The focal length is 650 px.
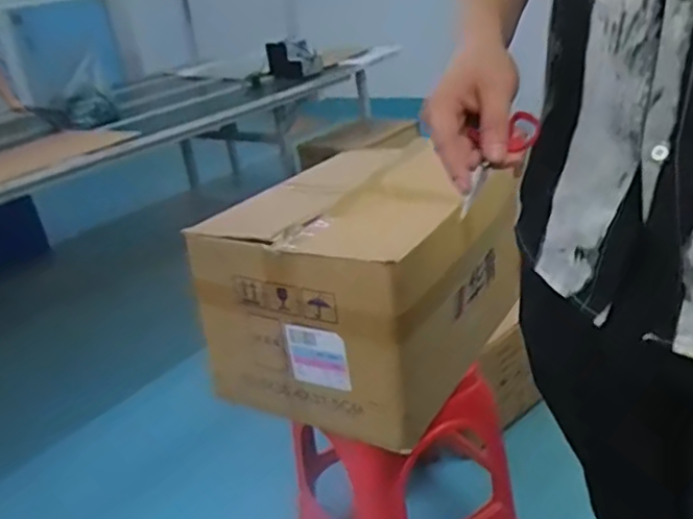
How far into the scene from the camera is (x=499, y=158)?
1.800ft

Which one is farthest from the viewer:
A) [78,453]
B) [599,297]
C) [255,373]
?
[78,453]

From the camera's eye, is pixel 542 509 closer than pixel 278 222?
No

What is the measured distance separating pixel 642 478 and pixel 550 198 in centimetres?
35.2

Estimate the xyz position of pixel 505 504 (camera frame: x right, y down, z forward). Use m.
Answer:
(0.293, 0.453, 1.194)

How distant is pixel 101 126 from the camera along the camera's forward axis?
2.011 meters

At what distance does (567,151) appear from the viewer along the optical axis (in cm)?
57.9

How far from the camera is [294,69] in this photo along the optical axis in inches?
95.20

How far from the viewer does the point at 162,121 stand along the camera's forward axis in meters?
2.066

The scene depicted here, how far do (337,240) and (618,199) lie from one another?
19.96 inches

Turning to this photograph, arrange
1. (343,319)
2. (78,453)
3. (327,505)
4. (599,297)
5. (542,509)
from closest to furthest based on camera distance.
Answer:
(599,297) < (343,319) < (542,509) < (327,505) < (78,453)

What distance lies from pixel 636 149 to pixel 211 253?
658mm

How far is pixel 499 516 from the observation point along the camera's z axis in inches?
46.61

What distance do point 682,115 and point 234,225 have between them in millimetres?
727

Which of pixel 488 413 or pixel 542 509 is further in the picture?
pixel 542 509

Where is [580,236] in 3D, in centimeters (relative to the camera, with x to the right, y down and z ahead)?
(21.0, -2.1, 58.0)

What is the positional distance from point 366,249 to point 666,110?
57.1 cm

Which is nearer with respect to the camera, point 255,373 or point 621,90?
point 621,90

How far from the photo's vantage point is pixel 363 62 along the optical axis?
2.511 metres

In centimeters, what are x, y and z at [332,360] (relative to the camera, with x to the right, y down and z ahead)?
(-2.0, 14.5, 93.4)

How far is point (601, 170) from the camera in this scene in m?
0.544

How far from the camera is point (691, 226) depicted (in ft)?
1.636

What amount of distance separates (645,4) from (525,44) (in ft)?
0.588
